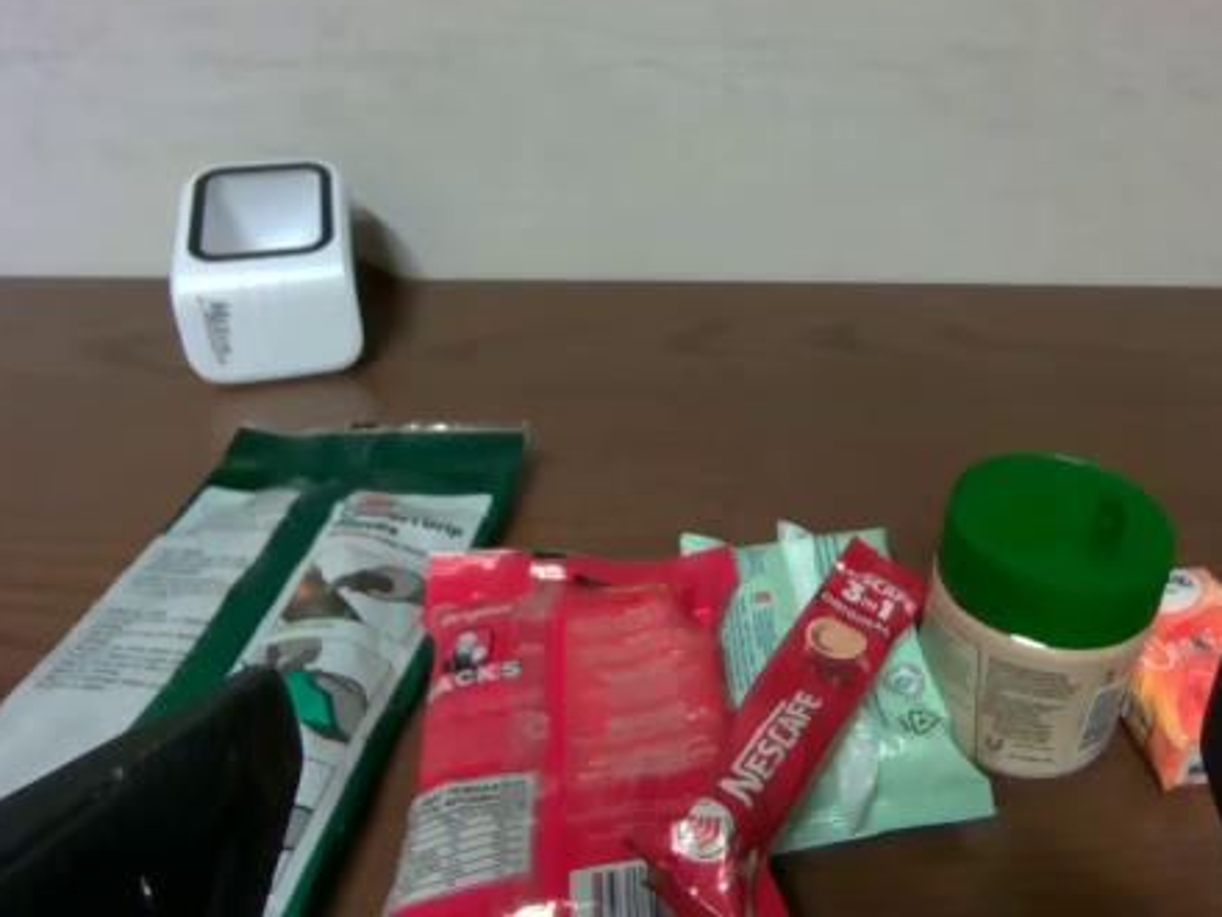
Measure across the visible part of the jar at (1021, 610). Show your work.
Real size ≈ 5.9 cm
Opposite edges: (933, 583), (1140, 648)
Apparent size = √((1140 − 933)² + (648 − 583)²) = 217 px
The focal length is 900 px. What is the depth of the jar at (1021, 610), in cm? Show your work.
Depth = focal length × real size / apparent size = 900 × 5.9 / 217 = 24.5 cm
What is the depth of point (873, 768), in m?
0.262
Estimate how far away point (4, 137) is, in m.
0.550
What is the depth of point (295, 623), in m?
0.308
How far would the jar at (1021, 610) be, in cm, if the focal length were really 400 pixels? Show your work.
Depth = focal length × real size / apparent size = 400 × 5.9 / 217 = 10.9 cm
